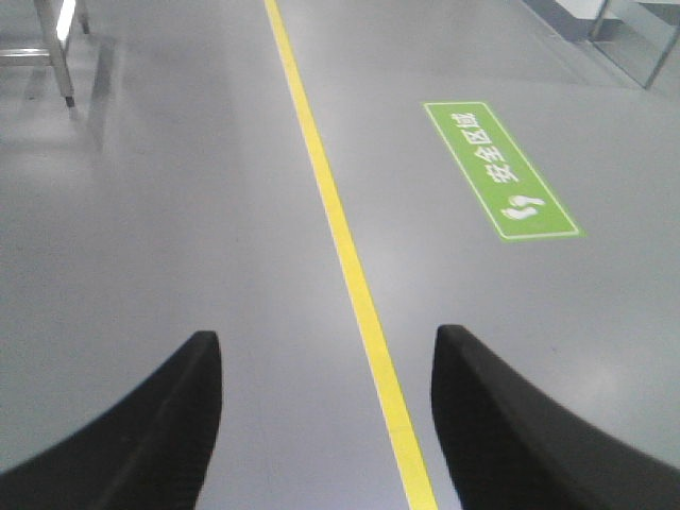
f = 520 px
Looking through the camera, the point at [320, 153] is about 1.80 m away.
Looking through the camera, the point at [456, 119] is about 2.06 m away.
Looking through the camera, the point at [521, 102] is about 2.20 m away.
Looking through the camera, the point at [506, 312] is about 1.39 m away.
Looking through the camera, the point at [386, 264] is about 1.47 m away.
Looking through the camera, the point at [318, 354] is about 1.24 m away.
